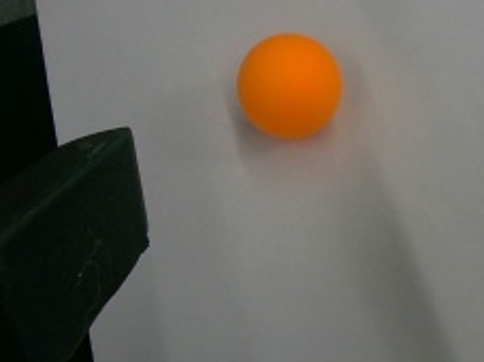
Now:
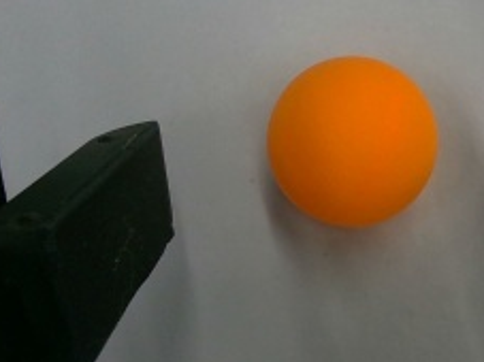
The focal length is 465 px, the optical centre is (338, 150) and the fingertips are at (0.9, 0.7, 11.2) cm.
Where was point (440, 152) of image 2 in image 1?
[344, 91]
